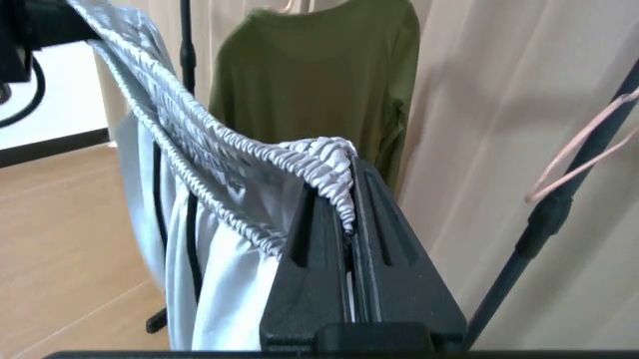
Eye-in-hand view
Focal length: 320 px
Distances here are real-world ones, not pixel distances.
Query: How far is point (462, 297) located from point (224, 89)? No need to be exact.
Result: 0.79 m
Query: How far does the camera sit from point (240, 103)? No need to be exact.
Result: 0.54 m
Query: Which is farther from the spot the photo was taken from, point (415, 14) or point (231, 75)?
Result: point (415, 14)
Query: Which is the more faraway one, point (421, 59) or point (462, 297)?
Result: point (462, 297)
